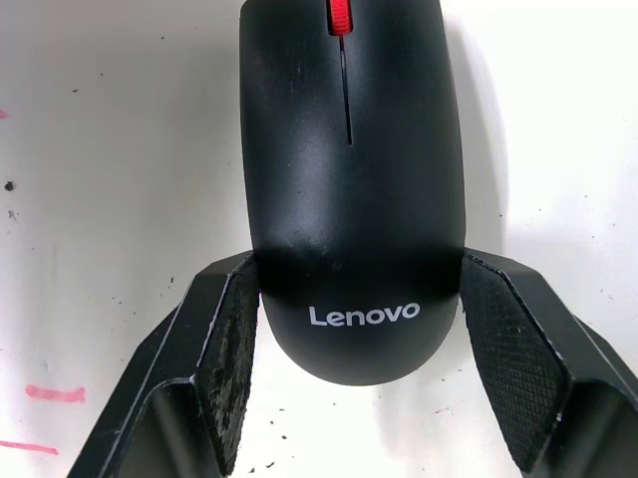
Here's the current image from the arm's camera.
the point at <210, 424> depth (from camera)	63mm
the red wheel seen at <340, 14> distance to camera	97mm
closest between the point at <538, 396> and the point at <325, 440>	The point at <538, 396>
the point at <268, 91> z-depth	102mm
